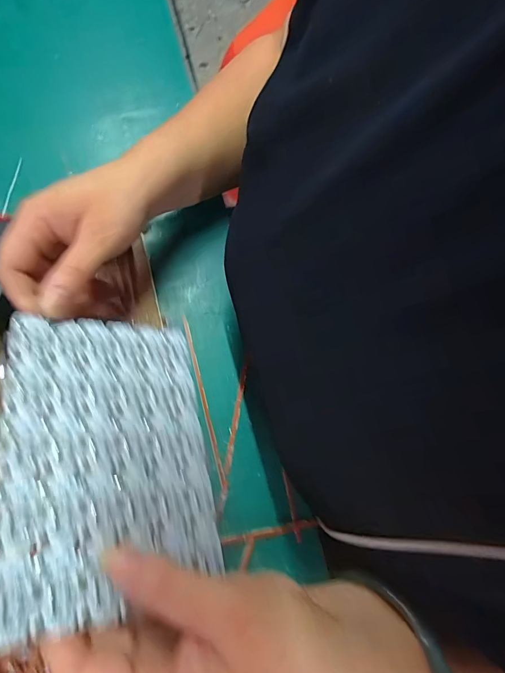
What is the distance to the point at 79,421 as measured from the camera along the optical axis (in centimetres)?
18.4

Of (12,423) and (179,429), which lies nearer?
(12,423)

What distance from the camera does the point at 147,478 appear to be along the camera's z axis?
19.1 centimetres

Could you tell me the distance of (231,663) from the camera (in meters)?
0.142

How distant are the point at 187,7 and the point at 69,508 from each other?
1.879 meters

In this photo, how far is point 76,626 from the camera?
0.144 metres

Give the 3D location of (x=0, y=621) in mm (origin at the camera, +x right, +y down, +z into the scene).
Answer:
(-97, 108, 130)

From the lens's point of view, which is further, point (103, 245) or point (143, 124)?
point (143, 124)

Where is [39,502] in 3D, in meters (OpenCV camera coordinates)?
(-0.097, 0.075, 0.156)

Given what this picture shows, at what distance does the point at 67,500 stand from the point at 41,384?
0.059 metres

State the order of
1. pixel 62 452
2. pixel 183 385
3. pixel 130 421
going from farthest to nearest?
pixel 183 385 → pixel 130 421 → pixel 62 452

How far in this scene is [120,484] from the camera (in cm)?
18.1

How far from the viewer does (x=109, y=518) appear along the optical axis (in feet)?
0.556

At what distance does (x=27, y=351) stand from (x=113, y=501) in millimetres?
91

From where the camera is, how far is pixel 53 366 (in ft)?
0.623

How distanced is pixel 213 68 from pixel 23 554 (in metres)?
1.618

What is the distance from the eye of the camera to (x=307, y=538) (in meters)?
0.310

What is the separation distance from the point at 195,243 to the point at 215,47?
4.778ft

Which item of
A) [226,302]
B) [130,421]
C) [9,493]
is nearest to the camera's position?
[9,493]

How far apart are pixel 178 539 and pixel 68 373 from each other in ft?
0.337

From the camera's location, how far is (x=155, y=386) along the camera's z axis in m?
0.221

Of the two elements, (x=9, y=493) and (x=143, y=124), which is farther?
(x=143, y=124)

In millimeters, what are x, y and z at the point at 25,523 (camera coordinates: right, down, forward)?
(-99, 81, 149)
